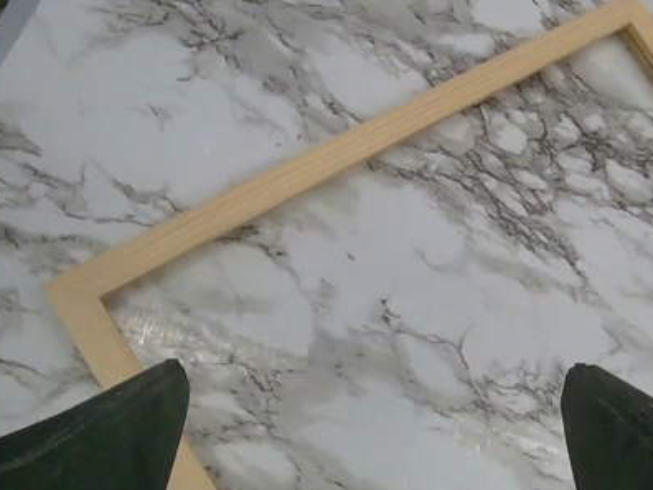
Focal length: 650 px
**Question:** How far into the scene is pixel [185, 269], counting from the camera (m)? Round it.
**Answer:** Approx. 0.37 meters.

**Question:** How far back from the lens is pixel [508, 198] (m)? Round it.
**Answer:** Approx. 0.41 meters.

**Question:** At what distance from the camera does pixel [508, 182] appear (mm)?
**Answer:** Approx. 417 millimeters.

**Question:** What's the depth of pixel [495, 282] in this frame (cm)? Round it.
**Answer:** Approx. 39 centimeters.

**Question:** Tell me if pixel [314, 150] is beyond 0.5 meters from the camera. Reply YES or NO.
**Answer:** NO.

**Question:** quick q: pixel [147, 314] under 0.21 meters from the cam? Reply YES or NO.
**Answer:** NO.

